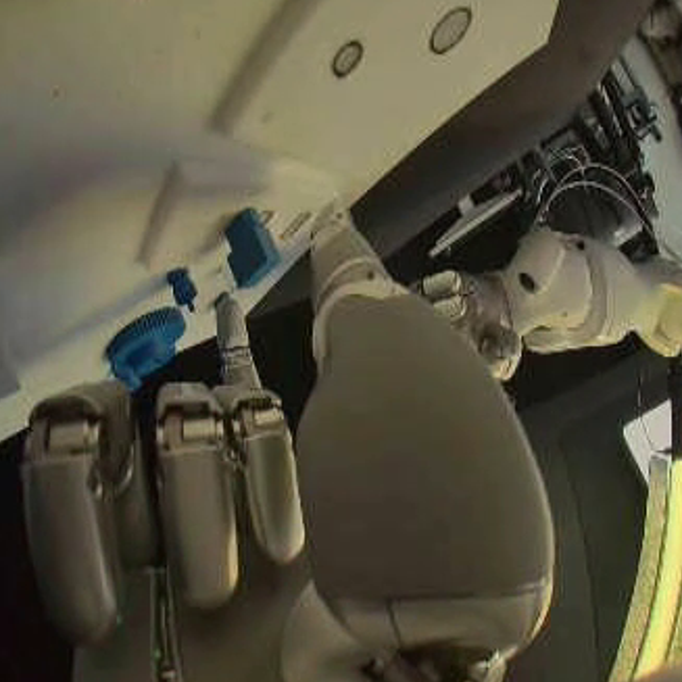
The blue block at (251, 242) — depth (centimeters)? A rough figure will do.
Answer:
The camera is 12 cm from the blue block at (251, 242).
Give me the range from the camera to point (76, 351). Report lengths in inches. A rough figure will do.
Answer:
5 in.
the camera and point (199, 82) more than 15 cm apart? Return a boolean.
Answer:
False
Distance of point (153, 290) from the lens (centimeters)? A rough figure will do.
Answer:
About 14 cm from the camera.
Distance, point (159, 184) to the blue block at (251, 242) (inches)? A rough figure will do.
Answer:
Around 2 in.
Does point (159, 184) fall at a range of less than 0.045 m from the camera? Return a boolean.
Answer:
False
